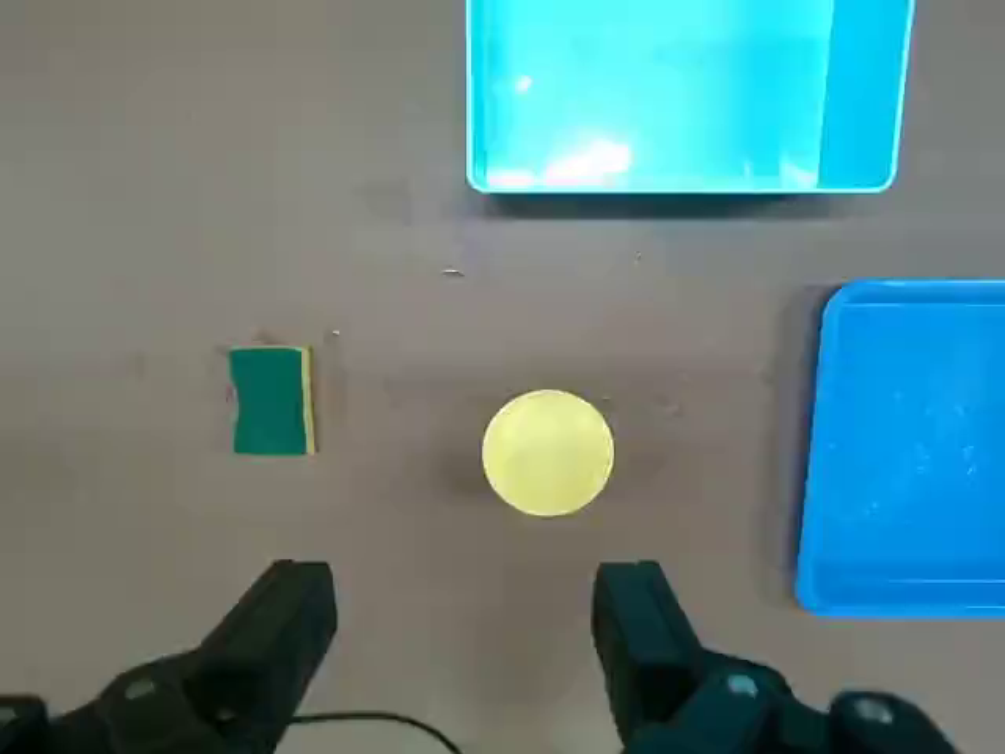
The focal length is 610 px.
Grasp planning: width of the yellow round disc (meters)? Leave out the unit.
0.118

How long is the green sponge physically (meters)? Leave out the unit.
0.108

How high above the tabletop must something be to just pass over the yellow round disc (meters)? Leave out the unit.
0.043

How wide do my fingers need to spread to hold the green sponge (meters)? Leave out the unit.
0.073

